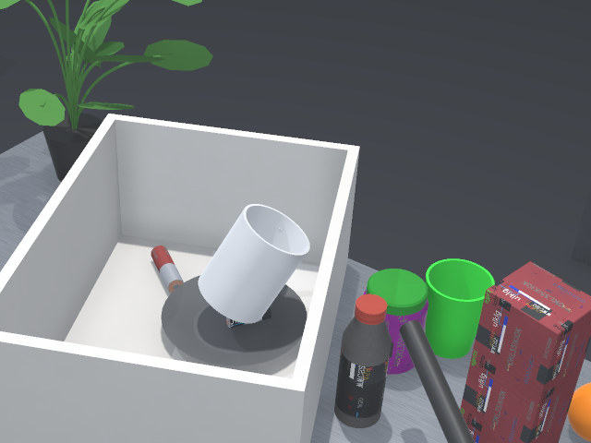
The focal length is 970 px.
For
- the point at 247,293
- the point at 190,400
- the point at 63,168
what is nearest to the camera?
the point at 190,400

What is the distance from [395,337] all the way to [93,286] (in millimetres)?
369

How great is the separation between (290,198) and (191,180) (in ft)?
0.398

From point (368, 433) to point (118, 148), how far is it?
45.0 centimetres

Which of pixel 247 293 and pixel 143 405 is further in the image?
pixel 247 293

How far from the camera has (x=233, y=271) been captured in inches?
40.40

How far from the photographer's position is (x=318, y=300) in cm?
88.5

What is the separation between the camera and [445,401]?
0.876 metres

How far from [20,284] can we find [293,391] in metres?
0.297

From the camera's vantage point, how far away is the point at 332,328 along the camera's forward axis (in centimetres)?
109.1

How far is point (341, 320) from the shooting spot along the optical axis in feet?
3.684

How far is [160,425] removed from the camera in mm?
843

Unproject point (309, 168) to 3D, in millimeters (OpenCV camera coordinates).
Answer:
(17, -62, 1128)

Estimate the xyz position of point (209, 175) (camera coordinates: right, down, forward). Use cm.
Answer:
(-10.3, -5.5, 115.7)

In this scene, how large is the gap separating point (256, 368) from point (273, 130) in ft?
6.467

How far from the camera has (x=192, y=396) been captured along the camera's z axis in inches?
32.10

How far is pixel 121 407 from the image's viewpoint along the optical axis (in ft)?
2.750

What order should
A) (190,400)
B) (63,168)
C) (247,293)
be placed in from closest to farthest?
1. (190,400)
2. (247,293)
3. (63,168)

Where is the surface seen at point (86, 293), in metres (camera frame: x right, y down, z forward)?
(-0.242, 0.083, 1.119)

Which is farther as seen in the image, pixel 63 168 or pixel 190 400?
pixel 63 168

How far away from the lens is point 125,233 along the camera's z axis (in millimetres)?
1229

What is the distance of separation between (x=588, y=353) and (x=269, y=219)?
1.371 m
